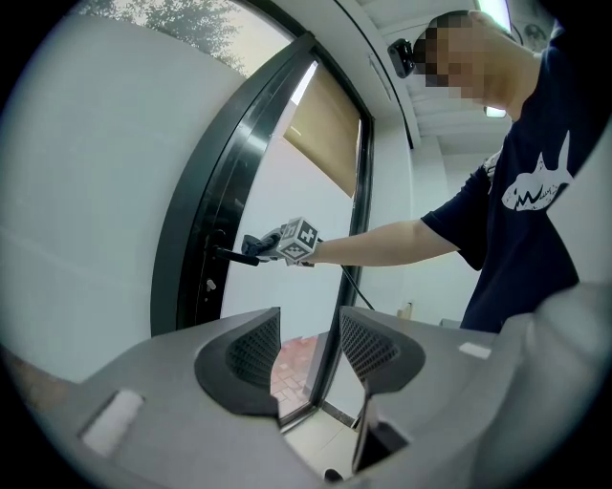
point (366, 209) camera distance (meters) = 0.927
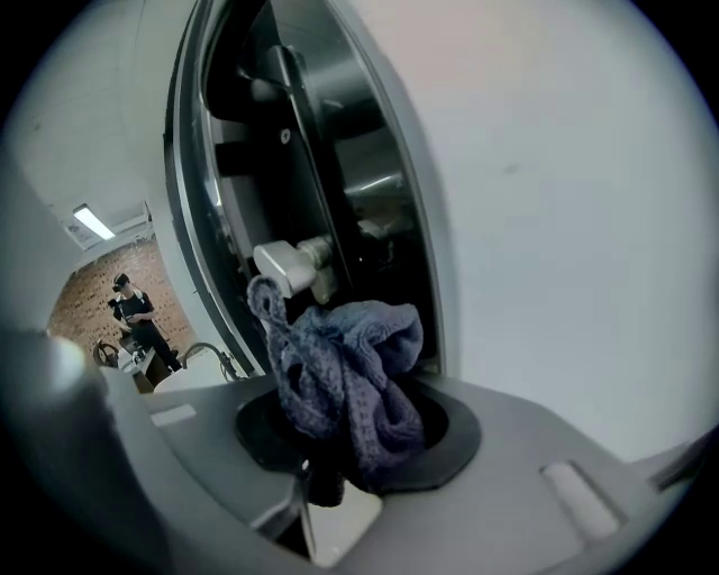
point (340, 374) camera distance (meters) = 0.069
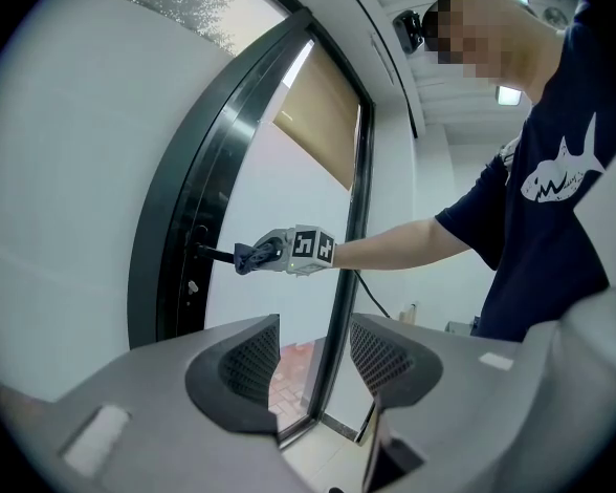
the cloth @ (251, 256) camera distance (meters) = 0.341
